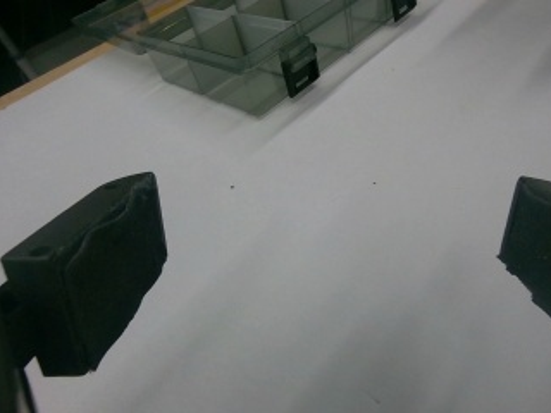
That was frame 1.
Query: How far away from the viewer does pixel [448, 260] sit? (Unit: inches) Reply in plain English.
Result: It's about 5.6 inches away.
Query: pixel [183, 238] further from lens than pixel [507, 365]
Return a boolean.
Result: True
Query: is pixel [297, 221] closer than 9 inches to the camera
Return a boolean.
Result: True
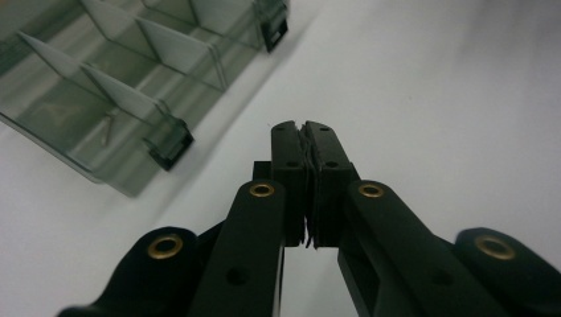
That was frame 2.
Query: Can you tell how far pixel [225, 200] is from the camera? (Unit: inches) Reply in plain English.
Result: It's about 6.8 inches away.
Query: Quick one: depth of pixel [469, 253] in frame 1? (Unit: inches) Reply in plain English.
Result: The camera is 5.6 inches from pixel [469, 253] in frame 1.
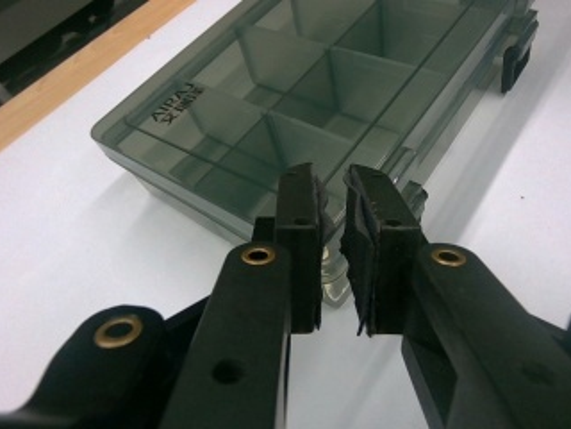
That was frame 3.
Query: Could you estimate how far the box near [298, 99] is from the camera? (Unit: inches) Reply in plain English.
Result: 7.2 inches or so.
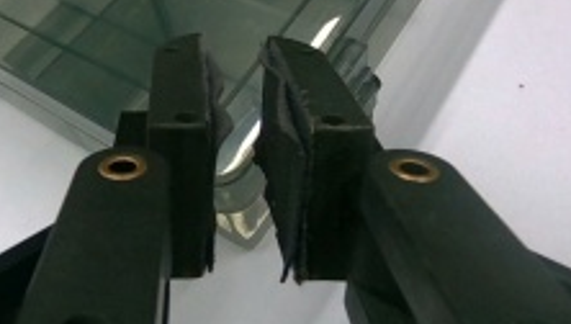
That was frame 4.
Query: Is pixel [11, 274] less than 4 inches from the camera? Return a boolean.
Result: True
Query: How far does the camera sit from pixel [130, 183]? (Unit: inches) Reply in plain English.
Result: 2.8 inches.
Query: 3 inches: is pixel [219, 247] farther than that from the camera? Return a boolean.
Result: True
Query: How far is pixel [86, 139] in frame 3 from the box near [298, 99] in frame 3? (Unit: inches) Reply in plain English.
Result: Close to 6.1 inches.
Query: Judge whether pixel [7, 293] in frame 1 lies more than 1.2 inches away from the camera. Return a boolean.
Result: True
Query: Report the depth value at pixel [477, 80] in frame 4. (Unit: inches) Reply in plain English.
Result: 7.1 inches from the camera.
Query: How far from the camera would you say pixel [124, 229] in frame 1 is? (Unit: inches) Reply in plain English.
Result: Looks like 3.2 inches.
